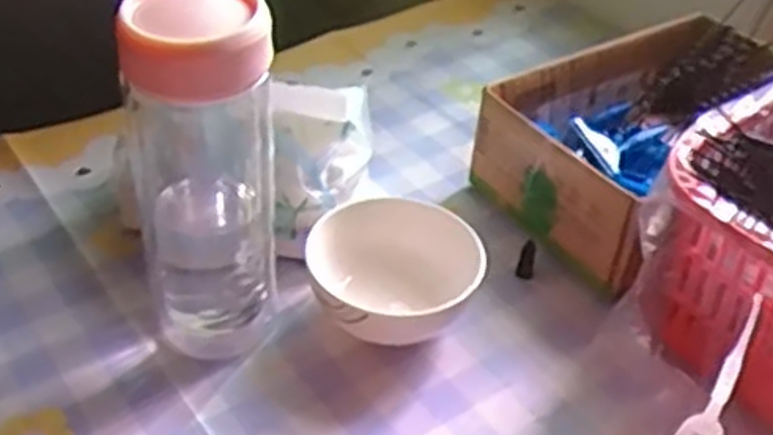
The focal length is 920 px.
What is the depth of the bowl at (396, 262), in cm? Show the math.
Edges: (305, 266), (487, 266)
Actual size: about 9.4 cm
Apparent size = 487 - 305 = 182 px
Depth = focal length * actual size / apparent size = 920 * 9.4 / 182 = 47.5 cm
